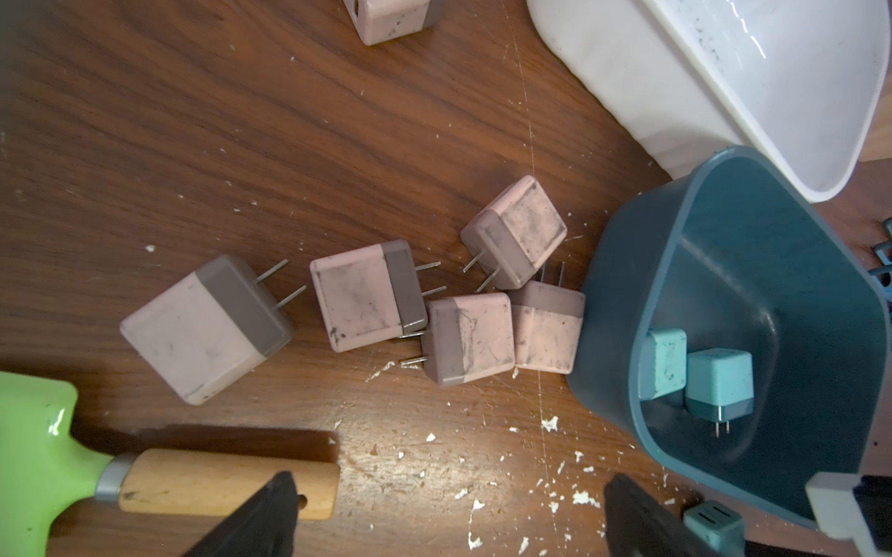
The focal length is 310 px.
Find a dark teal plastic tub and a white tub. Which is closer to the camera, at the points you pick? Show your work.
Dark teal plastic tub: pixel (720, 258), depth ≈ 24.2 cm
White tub: pixel (711, 74), depth ≈ 15.0 cm
Comparison: 15.0 < 24.2
Answer: white tub
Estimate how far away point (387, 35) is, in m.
0.15
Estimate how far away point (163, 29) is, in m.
0.13
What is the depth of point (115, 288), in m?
0.13
